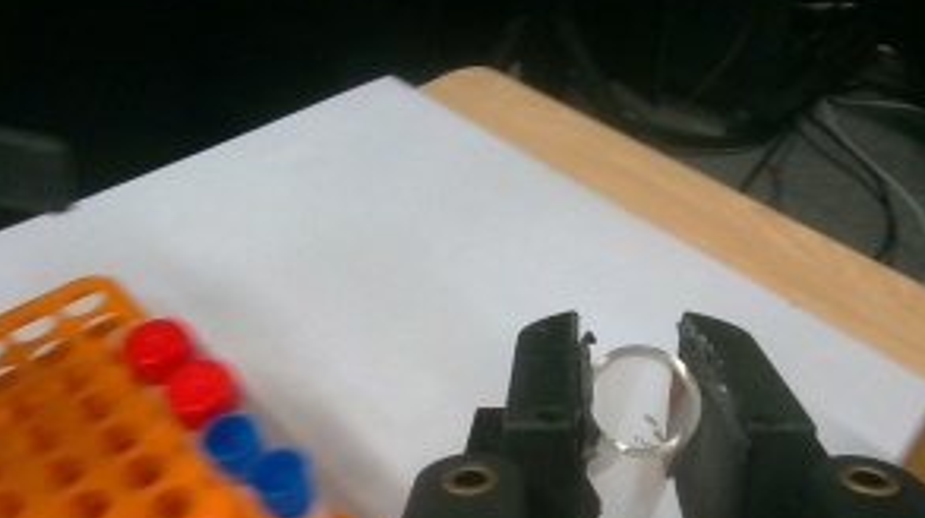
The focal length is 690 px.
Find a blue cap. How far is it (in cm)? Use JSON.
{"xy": [279, 478], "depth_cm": 18.6}
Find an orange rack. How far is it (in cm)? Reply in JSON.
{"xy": [67, 510], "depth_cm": 25.4}
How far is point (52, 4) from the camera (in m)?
0.824
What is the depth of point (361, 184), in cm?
48.0
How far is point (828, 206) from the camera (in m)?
1.534
